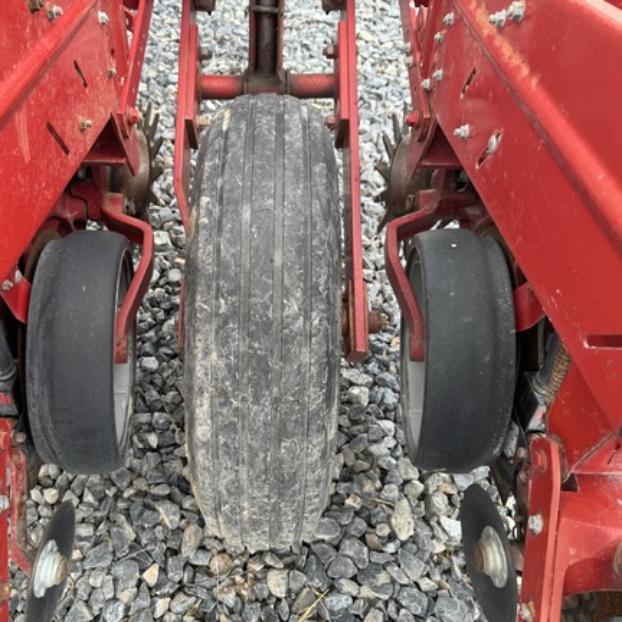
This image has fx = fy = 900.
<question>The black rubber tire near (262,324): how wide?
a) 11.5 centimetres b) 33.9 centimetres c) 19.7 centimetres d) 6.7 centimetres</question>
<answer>c</answer>
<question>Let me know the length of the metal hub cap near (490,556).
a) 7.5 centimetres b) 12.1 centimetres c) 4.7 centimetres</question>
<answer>a</answer>
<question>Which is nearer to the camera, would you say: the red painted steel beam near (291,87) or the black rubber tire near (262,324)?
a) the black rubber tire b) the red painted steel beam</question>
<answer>a</answer>
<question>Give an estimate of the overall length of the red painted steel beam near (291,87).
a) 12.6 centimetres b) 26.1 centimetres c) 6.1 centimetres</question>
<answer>b</answer>
